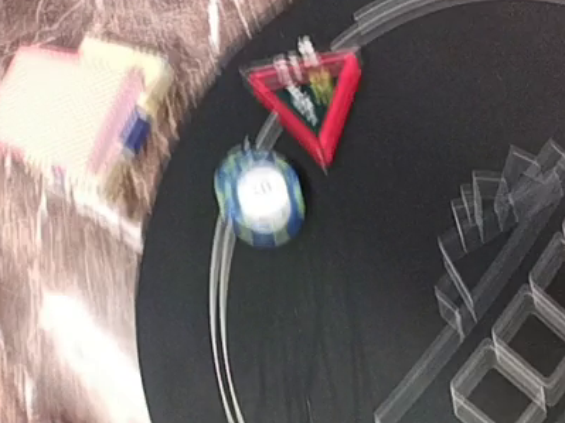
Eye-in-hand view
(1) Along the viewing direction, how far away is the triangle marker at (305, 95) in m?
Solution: 0.267 m.
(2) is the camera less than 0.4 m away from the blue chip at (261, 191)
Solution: Yes.
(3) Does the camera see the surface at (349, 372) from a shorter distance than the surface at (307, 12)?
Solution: Yes.
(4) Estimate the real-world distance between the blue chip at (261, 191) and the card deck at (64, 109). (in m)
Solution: 0.121 m.
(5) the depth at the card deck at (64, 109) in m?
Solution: 0.251 m.
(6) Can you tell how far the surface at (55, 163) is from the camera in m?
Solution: 0.245 m.
